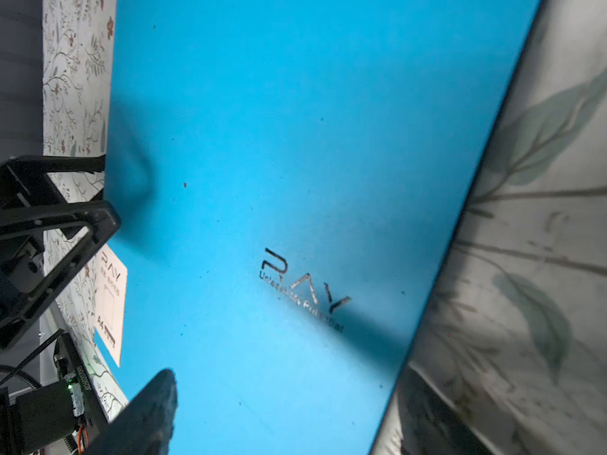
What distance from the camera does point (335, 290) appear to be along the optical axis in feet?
0.358

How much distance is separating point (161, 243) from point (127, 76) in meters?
0.107

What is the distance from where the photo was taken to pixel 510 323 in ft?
0.287

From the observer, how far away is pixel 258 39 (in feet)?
0.385

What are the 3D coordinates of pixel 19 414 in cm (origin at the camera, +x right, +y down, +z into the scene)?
(-32.2, 19.8, 33.4)

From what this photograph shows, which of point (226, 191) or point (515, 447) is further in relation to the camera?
point (226, 191)

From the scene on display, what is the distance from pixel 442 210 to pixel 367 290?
0.034 m

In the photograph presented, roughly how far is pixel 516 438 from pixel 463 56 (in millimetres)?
99

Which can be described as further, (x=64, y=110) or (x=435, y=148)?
(x=64, y=110)

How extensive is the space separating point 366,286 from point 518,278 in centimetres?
4.1

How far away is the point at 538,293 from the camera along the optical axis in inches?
3.27

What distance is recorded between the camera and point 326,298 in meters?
0.112

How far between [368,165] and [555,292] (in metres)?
0.057

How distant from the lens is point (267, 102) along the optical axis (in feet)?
0.387

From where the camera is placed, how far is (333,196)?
10.6cm

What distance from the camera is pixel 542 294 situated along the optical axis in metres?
0.082

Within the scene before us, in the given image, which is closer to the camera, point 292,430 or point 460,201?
point 460,201

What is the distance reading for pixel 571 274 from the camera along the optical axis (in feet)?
0.258

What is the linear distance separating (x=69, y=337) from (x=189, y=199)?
420 mm

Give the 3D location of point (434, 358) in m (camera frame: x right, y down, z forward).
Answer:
(0.041, 0.039, 0.101)

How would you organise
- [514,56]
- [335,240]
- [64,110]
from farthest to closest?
[64,110] → [335,240] → [514,56]

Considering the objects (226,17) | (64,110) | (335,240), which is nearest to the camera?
(335,240)

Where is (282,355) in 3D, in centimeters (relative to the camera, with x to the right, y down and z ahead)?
(-0.9, 4.9, 12.7)
